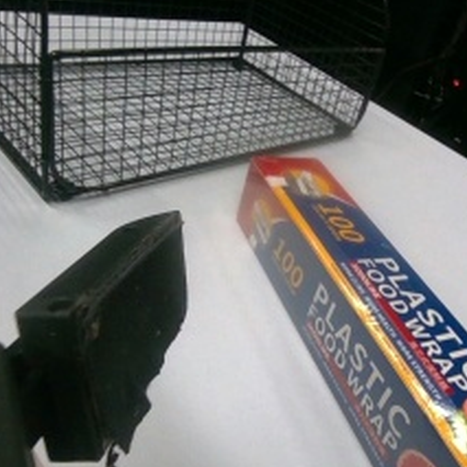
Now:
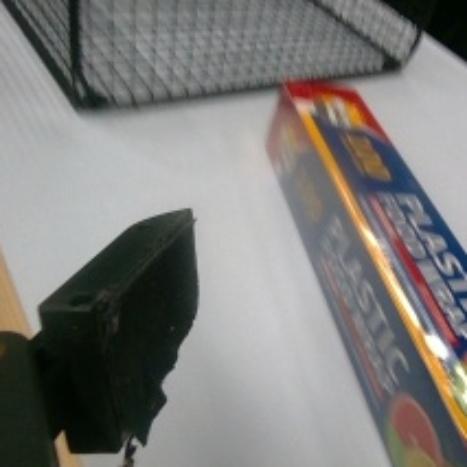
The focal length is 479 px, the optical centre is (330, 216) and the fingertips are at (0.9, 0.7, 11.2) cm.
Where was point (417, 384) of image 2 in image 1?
[419, 434]
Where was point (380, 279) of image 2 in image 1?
[371, 337]
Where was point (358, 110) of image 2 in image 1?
[325, 180]
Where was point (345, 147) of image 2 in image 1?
[318, 215]
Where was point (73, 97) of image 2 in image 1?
[40, 185]
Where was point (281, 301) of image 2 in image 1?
[273, 370]
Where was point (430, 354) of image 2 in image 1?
[428, 403]
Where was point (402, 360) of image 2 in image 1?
[402, 413]
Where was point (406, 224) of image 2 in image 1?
[387, 284]
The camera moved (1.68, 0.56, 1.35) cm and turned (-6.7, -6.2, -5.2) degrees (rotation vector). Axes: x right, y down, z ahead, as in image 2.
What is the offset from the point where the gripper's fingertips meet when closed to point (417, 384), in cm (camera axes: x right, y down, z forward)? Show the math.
Match in image 1: (419, 434)
Lens distortion: small
With the camera's turn undone = (419, 434) rotated by (6.7, 6.2, 5.2) degrees = (451, 383)
Shift in x = 451 - 417 = 34 px
Pixels from centre = 451 - 330 = 121 px
Depth = (focal length * move right - pixels from centre * move ahead) / shift = (479 * 1.68 - 121 * 1.35) / 34 = (804.72 - 163.35) / 34 = 641.37 / 34 = 18.9 cm
Right of the camera = (x - centre x) * depth / focal length = (417 - 330) * 18.9 / 479 = 3.4 cm
Down from the camera = (y - centre y) * depth / focal length = (384 - 216) * 18.9 / 479 = 6.6 cm
Offset = (right, down, depth) - fingertips = (3.4, 6.6, 18.9) - (0.9, 0.7, 11.2) = (2.5, 5.9, 7.7) cm
Between the fingers? no
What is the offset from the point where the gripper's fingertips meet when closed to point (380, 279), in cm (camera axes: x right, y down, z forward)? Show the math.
Match in image 1: (371, 337)
Lens distortion: small
With the camera's turn undone = (371, 337) rotated by (6.7, 6.2, 5.2) degrees = (414, 286)
Shift in x = 414 - 380 = 34 px
Pixels from centre = 414 - 330 = 84 px
Depth = (focal length * move right - pixels from centre * move ahead) / shift = (479 * 1.68 - 84 * 1.35) / 34 = (804.72 - 113.4) / 34 = 691.32 / 34 = 20.3 cm
Right of the camera = (x - centre x) * depth / focal length = (380 - 330) * 20.3 / 479 = 2.1 cm
Down from the camera = (y - centre y) * depth / focal length = (279 - 216) * 20.3 / 479 = 2.7 cm
Offset = (right, down, depth) - fingertips = (2.1, 2.7, 20.3) - (0.9, 0.7, 11.2) = (1.2, 2.0, 9.1) cm
Between the fingers? no
